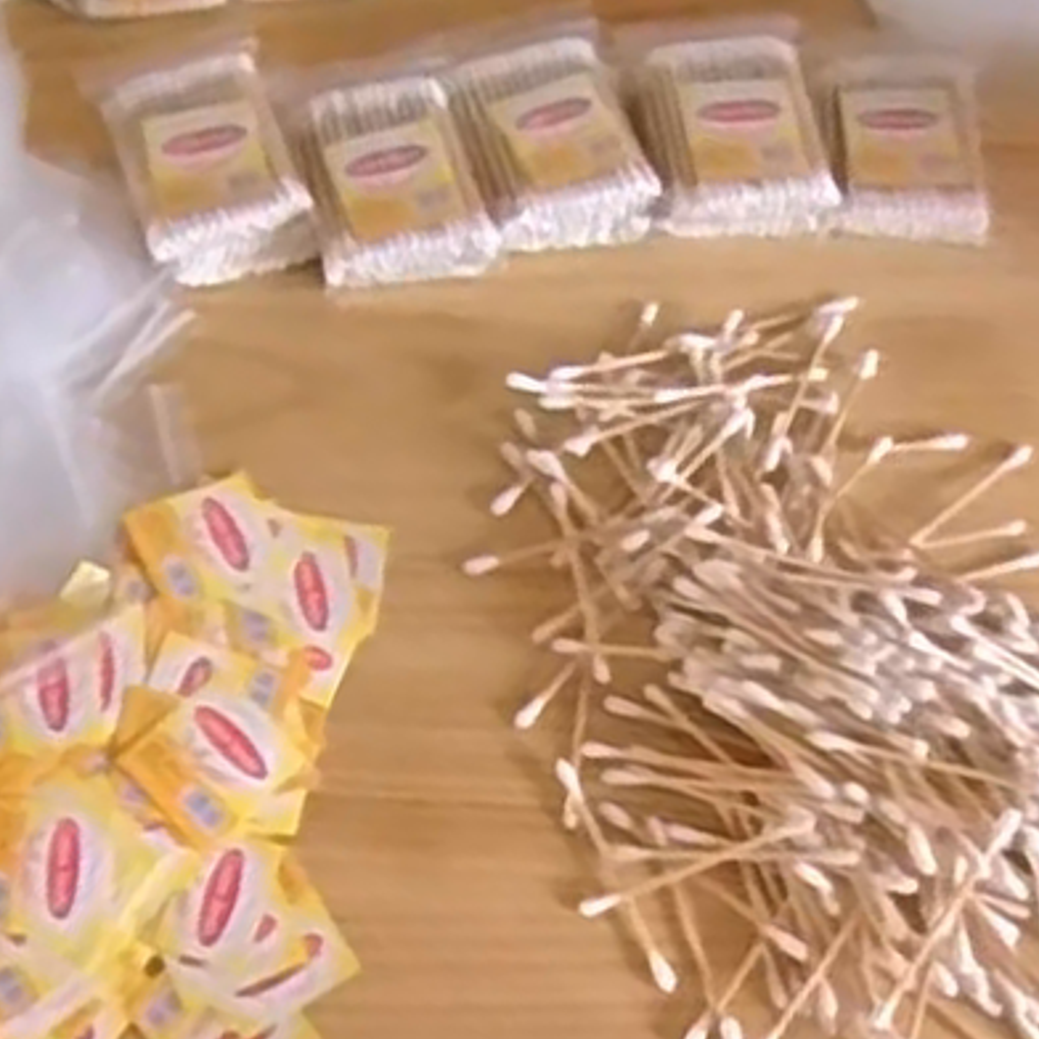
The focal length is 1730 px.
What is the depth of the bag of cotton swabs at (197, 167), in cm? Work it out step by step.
Opposite edges: (175, 65), (248, 278)
True span ≈ 7.9 cm
Apparent span = √((248 - 175)² + (278 - 65)²) = 225 px
Distance from the camera = focal length · true span / apparent span = 1730 · 7.9 / 225 = 60.7 cm
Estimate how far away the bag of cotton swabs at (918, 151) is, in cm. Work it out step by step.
Opposite edges: (909, 55), (909, 241)
True span ≈ 6.8 cm
Apparent span = 241 - 55 = 186 px
Distance from the camera = focal length · true span / apparent span = 1730 · 6.8 / 186 = 63.2 cm
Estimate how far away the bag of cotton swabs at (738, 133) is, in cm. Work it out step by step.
Opposite edges: (738, 31), (738, 237)
True span ≈ 7.4 cm
Apparent span = 237 - 31 = 206 px
Distance from the camera = focal length · true span / apparent span = 1730 · 7.4 / 206 = 62.1 cm
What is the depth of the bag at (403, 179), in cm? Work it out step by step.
Opposite edges: (402, 73), (402, 285)
True span ≈ 7.4 cm
Apparent span = 285 - 73 = 212 px
Distance from the camera = focal length · true span / apparent span = 1730 · 7.4 / 212 = 60.4 cm
